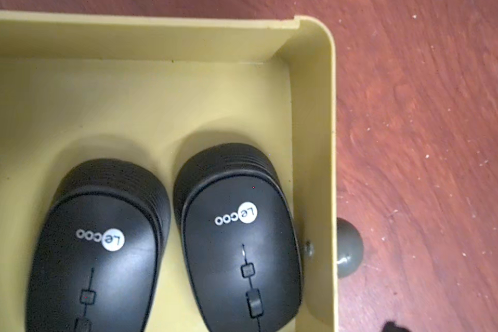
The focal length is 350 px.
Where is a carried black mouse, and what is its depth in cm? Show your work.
Position in the image: (233, 210)
Opposite edges: (184, 254), (293, 230)
Span in the image = √((293 − 184)² + (254 − 230)²) = 112 px
True span ≈ 5.6 cm
Depth = focal length × true span ÷ span in the image = 350 × 5.6 ÷ 112 = 17.5 cm
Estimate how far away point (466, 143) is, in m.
0.222
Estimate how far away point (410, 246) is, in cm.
21.7
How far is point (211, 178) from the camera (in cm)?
16.8
